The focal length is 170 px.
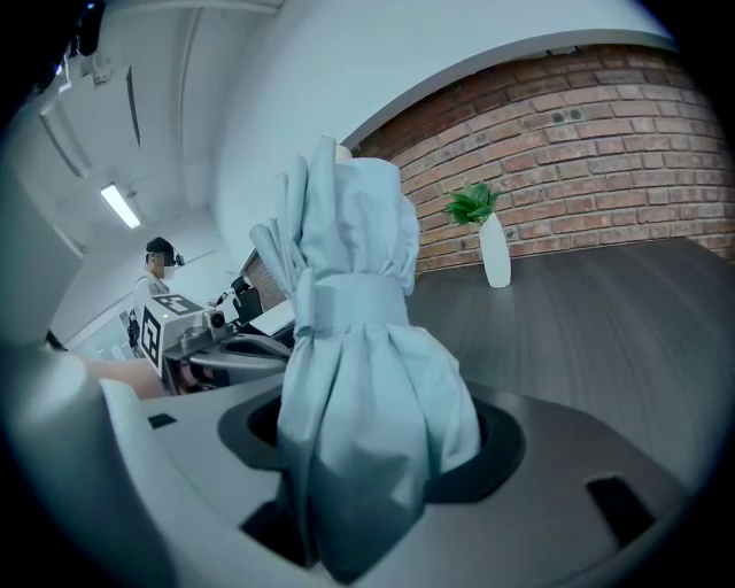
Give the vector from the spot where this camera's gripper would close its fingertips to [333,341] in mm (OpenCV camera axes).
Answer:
(-10, -27, -22)

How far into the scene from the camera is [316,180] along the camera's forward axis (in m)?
0.09

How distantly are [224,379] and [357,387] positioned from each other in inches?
5.59

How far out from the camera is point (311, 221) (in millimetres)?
95

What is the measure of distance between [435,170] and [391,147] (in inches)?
8.94

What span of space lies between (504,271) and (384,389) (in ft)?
1.66

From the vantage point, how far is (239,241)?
6.859 feet

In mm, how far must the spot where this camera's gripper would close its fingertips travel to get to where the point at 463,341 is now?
310

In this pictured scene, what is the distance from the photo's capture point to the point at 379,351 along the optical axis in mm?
83

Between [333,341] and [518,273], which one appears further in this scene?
[518,273]

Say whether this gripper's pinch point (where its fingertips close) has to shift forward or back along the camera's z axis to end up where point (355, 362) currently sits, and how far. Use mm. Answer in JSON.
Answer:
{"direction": "back", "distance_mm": 29}

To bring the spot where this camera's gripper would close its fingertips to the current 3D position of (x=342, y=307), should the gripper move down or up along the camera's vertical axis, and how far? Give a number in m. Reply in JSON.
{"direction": "up", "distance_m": 0.044}

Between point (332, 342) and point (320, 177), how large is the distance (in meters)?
0.10

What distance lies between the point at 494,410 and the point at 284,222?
0.15m

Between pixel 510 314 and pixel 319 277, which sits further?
pixel 510 314

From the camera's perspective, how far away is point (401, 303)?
10.4cm

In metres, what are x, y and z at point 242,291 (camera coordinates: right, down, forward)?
(-1.499, 0.008, 1.839)

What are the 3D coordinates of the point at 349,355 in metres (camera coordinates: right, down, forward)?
(-0.008, 0.031, 0.079)

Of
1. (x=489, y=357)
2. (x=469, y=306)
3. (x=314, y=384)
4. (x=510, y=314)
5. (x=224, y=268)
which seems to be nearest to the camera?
(x=314, y=384)

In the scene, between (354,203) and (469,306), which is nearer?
(354,203)

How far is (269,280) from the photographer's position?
92.30 inches

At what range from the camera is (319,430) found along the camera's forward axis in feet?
0.20

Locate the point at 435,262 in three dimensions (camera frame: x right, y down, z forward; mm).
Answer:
(316, -129, 763)

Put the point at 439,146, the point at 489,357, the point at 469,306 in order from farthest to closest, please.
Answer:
the point at 439,146 → the point at 469,306 → the point at 489,357

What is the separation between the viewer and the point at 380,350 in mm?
84

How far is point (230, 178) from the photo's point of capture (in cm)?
148.4

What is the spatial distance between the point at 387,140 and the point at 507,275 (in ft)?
2.33
